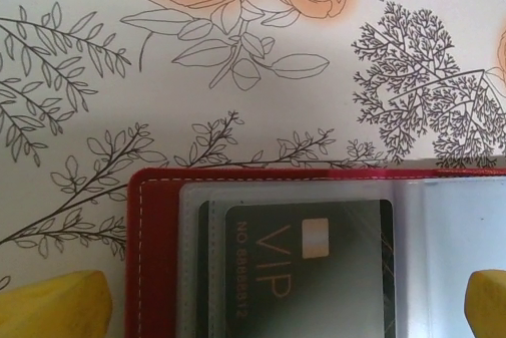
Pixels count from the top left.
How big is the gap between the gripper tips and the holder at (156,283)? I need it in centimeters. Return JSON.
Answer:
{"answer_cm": 3.6}
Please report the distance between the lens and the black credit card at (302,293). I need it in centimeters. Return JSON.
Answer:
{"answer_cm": 9.8}
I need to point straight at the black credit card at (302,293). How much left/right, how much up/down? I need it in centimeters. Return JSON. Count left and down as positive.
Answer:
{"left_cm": 0.0, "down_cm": 0.5}
